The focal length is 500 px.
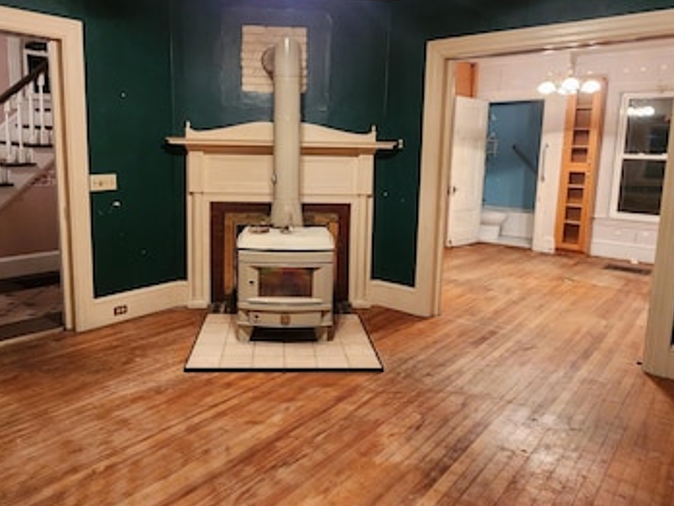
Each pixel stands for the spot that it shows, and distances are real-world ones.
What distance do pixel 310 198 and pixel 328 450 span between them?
2.20 metres

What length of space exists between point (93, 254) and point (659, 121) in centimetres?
656

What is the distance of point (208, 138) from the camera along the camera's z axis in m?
3.83

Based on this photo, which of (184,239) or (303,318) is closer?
(303,318)

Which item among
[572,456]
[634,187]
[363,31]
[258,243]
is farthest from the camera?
[634,187]

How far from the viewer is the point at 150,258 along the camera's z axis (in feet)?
12.8

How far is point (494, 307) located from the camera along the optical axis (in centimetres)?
450

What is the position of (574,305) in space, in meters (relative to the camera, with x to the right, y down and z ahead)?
(2.06, 0.44, 4.64)

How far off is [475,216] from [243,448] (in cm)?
593

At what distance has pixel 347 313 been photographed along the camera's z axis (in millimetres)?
4135

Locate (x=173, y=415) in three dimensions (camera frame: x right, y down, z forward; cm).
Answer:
(-82, 80, 249)

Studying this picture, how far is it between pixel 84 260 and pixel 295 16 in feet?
7.97

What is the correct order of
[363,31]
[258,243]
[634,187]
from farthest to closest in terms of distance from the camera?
1. [634,187]
2. [363,31]
3. [258,243]

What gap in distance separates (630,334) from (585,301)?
0.85 m

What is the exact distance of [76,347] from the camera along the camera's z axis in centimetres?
323

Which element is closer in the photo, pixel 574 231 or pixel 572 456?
pixel 572 456

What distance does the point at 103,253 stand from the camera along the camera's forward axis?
3.59 metres

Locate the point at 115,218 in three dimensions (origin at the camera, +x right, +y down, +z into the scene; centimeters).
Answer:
(-166, -26, 363)

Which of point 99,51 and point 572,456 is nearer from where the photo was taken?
point 572,456

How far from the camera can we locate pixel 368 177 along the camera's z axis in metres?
4.11

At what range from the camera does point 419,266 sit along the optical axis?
162 inches

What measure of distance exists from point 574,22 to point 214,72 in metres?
2.52

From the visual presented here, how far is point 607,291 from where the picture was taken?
5.10m
